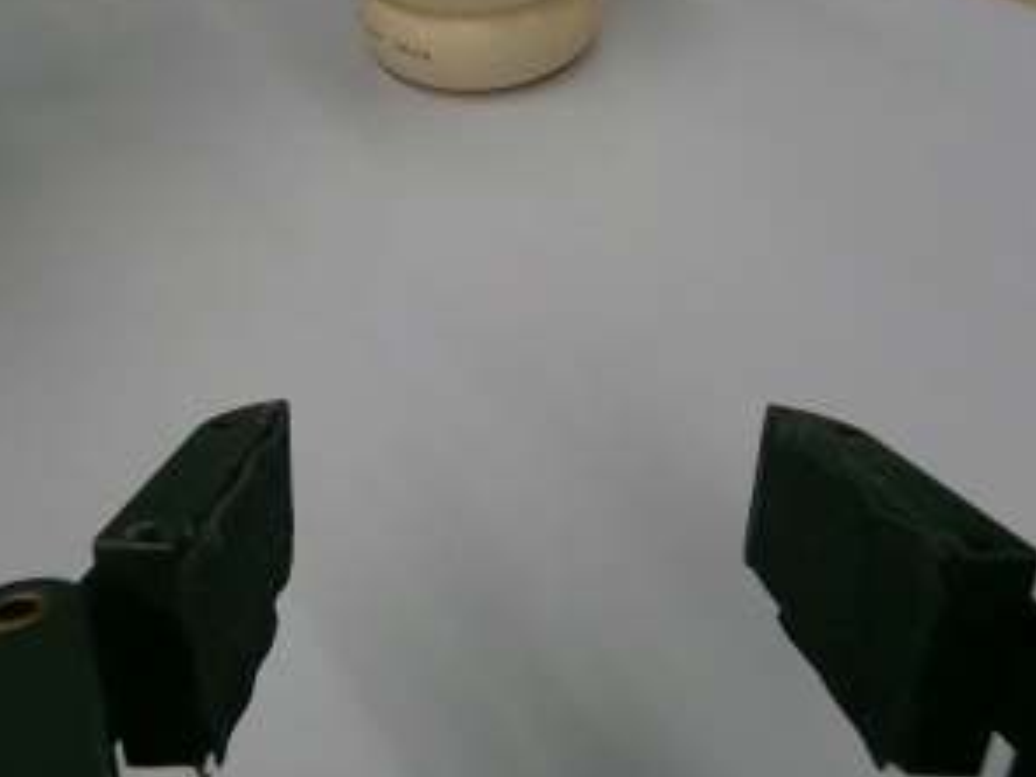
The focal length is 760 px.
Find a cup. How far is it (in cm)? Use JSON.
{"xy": [477, 29], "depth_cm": 28.7}
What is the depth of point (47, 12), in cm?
39.0
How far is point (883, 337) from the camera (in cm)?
22.0
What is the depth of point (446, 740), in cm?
16.8
